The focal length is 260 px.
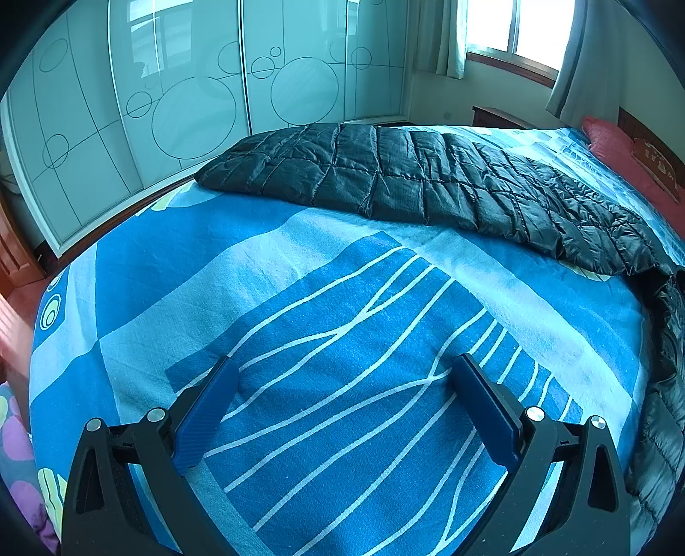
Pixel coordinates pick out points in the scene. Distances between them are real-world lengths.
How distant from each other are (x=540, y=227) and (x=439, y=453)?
0.517 feet

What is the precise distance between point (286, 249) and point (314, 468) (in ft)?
0.36

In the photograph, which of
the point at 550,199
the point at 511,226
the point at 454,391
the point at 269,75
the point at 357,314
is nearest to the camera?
the point at 454,391

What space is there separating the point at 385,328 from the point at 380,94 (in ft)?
7.14

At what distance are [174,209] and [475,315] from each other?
211 mm

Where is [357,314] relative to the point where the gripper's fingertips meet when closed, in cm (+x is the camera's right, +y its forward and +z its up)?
(0.6, -1.4, 2.2)

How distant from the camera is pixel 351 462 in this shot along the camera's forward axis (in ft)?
0.25

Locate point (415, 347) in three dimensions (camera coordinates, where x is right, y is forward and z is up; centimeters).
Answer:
(3.0, 10.7, -2.6)

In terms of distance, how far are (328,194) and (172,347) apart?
128 millimetres

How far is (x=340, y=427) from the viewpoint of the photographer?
0.281 feet

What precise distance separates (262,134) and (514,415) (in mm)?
278

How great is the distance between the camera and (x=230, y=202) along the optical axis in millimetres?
168

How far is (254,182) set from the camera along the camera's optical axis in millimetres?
169

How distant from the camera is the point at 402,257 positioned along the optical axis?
0.14 meters

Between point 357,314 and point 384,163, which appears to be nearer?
point 357,314

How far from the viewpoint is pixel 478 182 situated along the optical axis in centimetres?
17.4

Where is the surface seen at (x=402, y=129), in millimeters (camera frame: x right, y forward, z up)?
(60, 237, 165)

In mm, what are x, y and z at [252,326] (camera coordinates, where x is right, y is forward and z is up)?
(-41, 111, -18)

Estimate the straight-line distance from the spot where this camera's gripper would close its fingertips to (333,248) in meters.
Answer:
0.06

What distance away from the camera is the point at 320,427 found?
8.6cm

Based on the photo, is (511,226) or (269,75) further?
(269,75)

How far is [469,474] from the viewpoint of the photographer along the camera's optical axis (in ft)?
0.23

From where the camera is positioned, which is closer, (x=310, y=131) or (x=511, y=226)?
(x=511, y=226)

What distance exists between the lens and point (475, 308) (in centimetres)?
11.9

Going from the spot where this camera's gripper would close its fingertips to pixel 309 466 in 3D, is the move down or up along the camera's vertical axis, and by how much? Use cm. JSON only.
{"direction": "down", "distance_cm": 2.8}

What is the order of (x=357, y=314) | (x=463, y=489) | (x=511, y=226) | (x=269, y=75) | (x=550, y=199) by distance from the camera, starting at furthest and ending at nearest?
1. (x=269, y=75)
2. (x=550, y=199)
3. (x=511, y=226)
4. (x=357, y=314)
5. (x=463, y=489)

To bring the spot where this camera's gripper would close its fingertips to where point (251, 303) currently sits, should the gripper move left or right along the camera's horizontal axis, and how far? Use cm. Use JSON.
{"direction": "left", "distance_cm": 4.4}
